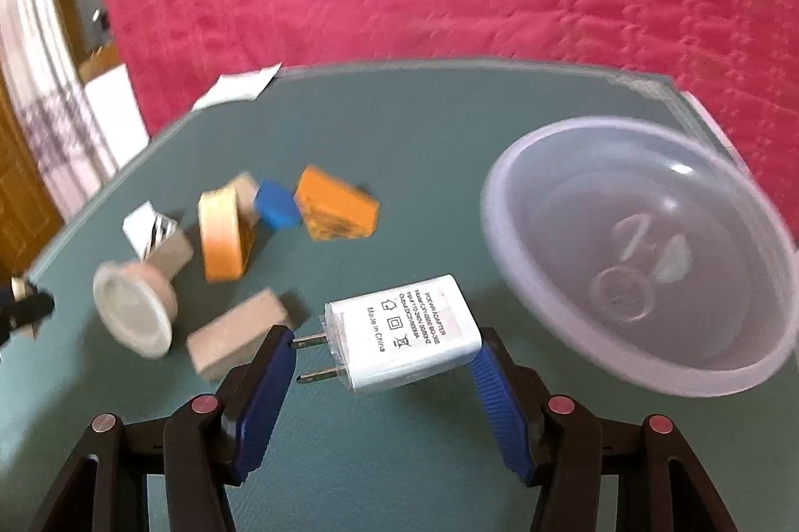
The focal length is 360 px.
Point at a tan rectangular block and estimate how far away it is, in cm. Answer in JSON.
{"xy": [227, 342], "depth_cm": 18.1}
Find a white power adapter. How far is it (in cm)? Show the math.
Pixel: (404, 334)
Edges: (373, 293), (395, 386)
Span in the image = √((395 - 373)² + (386 - 293)²) = 96 px
Physical span ≈ 3.1 cm
Depth = focal length × physical span / span in the image = 360 × 3.1 / 96 = 11.6 cm
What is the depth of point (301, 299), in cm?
21.3
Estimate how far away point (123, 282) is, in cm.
17.8
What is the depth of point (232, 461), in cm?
6.1
